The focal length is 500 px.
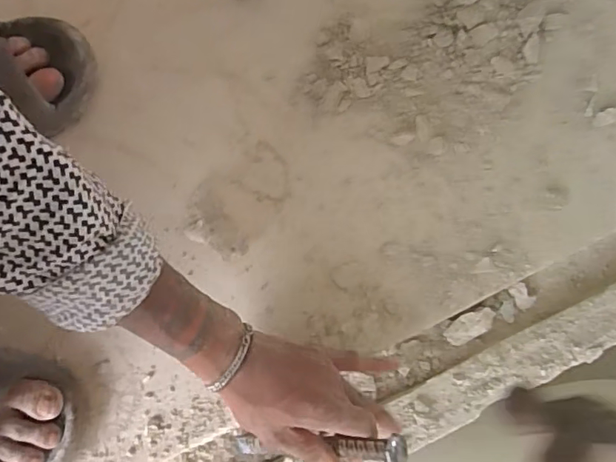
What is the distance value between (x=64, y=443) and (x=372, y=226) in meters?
0.33

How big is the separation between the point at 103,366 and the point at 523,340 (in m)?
0.41

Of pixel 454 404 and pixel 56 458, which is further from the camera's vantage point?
pixel 454 404

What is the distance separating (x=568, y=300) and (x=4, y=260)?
0.52 meters

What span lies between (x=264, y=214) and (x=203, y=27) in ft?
0.69

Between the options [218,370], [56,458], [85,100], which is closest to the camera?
[218,370]

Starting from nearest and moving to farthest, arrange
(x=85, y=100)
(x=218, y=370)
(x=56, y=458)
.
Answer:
(x=218, y=370) < (x=56, y=458) < (x=85, y=100)

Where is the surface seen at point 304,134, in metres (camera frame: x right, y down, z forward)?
(-0.003, -0.096, 0.497)

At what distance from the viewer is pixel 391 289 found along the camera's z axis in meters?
0.47

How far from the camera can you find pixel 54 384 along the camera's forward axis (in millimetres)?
438

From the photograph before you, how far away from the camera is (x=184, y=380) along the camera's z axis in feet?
1.51

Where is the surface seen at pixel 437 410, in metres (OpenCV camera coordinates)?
(0.128, 0.177, 0.492)

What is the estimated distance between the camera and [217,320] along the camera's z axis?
1.271 ft

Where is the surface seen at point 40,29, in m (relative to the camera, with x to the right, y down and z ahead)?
(-0.261, -0.196, 0.489)

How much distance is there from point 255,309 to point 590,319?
1.094 feet

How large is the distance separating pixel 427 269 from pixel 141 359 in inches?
11.04

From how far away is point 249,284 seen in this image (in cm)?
47.6

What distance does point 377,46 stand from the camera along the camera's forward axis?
1.683 ft

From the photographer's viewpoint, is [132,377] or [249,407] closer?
[249,407]

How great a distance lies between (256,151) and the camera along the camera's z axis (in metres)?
0.50

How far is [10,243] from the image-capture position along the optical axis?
283 millimetres

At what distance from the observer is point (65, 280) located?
0.987ft

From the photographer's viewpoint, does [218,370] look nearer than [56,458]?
Yes
